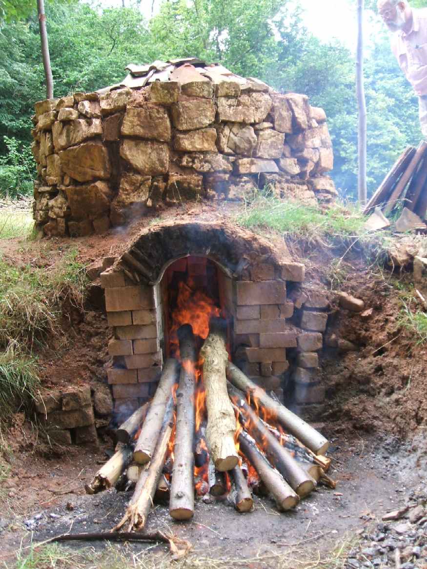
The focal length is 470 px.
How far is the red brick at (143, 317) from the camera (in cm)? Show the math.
Edge pixels: (131, 318), (155, 316)
Real size ~ 21.1 cm
Apparent size = sqrt((155 - 131)**2 + (318 - 316)**2) = 24 px
Depth = focal length * real size / apparent size = 470 * 21.1 / 24 = 413.2 cm
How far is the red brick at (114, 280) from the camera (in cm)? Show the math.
Edge pixels: (100, 279), (125, 279)
Real size ~ 21.9 cm
Apparent size = 125 - 100 = 25 px
Depth = focal length * real size / apparent size = 470 * 21.9 / 25 = 411.7 cm
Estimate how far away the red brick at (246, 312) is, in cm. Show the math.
Edge pixels: (235, 313), (259, 312)
Real size ~ 21.4 cm
Apparent size = sqrt((259 - 235)**2 + (313 - 312)**2) = 24 px
Depth = focal length * real size / apparent size = 470 * 21.4 / 24 = 419.1 cm
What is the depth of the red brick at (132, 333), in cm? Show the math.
Edge pixels: (114, 333), (156, 330)
Real size ~ 38.7 cm
Apparent size = sqrt((156 - 114)**2 + (333 - 330)**2) = 42 px
Depth = focal length * real size / apparent size = 470 * 38.7 / 42 = 433.1 cm
